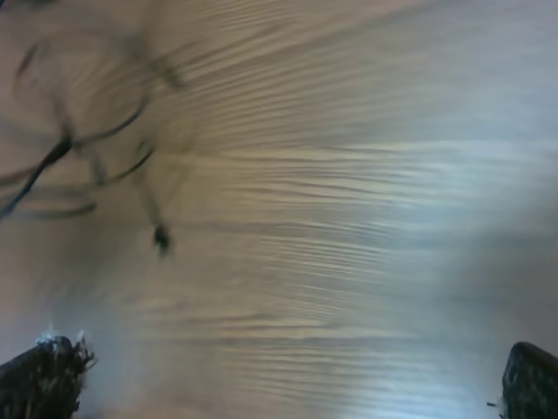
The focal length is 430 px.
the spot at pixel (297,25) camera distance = 39.7 cm
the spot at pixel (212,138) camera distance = 45.1 cm
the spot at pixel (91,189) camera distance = 54.5 cm
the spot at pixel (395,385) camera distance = 36.8 cm
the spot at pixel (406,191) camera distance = 35.5 cm
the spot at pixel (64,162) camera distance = 56.7 cm
